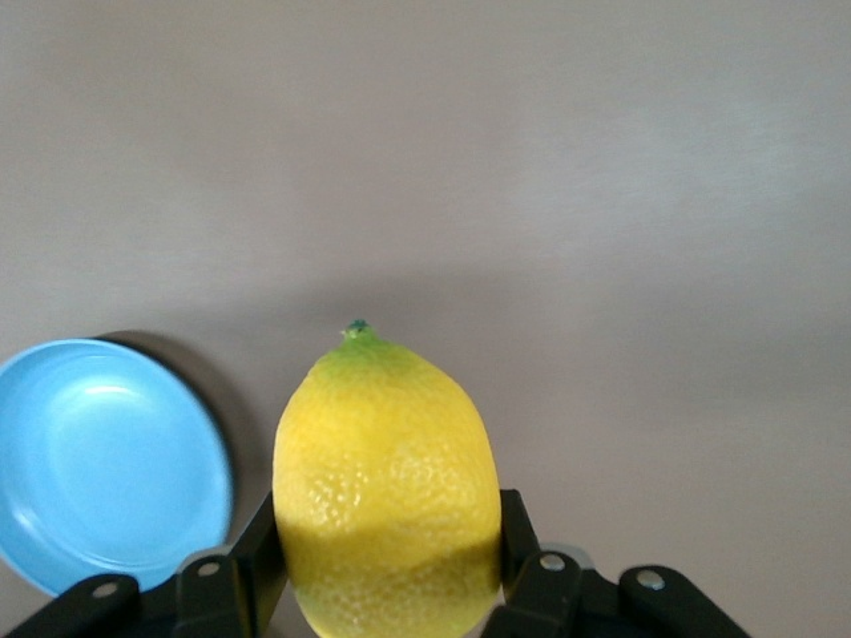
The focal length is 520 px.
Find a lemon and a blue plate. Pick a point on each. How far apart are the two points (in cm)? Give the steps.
Lemon: at (386, 488), depth ~ 11.9 cm
Blue plate: at (116, 468), depth ~ 36.1 cm
Difference across the image ~ 22.1 cm
Depth difference = 36.1 - 11.9 = 24.2 cm
Total distance = sqrt(difference across the image**2 + depth difference**2) = sqrt(22.1**2 + 24.2**2) = 32.8 cm
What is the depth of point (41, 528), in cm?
37.3
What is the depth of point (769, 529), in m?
0.319
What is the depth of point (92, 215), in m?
0.342
